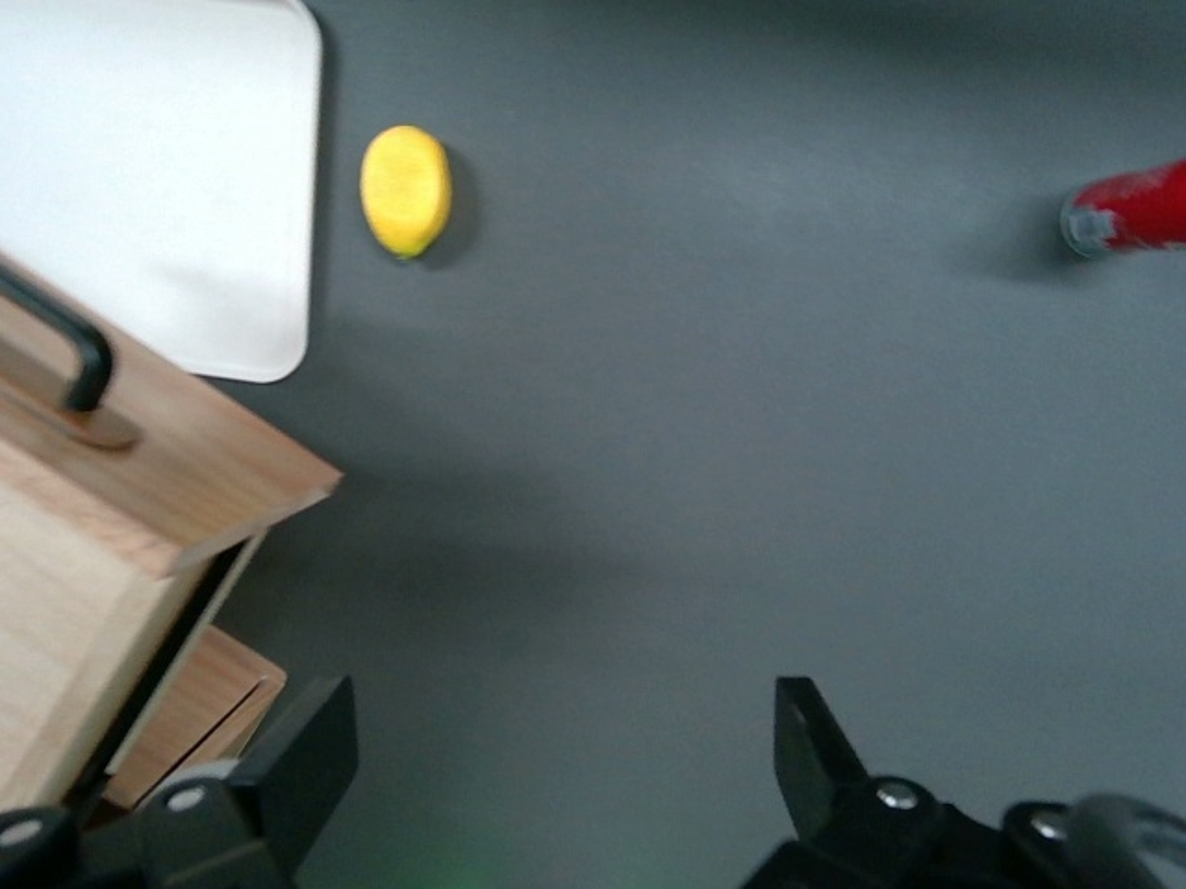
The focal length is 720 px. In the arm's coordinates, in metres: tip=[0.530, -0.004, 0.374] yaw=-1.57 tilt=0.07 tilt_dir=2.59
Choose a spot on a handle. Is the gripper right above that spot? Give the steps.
Handle: at (97, 360)
Going straight down, the gripper lands at: (609, 419)
Offset right in the picture: about -0.184 m
Offset up in the picture: about 0.067 m
Picture right, in the arm's axes = (cos(yaw), sin(yaw)) = (cos(-1.57), sin(-1.57)) = (0.001, -1.000)
Picture up, in the arm's axes = (-sin(yaw), cos(yaw)) = (1.000, 0.001)
Move = offset right * picture right + offset up * picture up = -0.184 * (0.001, -1.000) + 0.067 * (1.000, 0.001) = (0.067, 0.184) m
Goal = tip + move = (0.530, -0.004) + (0.067, 0.184) = (0.597, 0.180) m
Length of the move = sqrt(0.067^2 + 0.184^2) = 0.196 m
Lined up (within 0.02 m)? 0.196 >= 0.02, so no
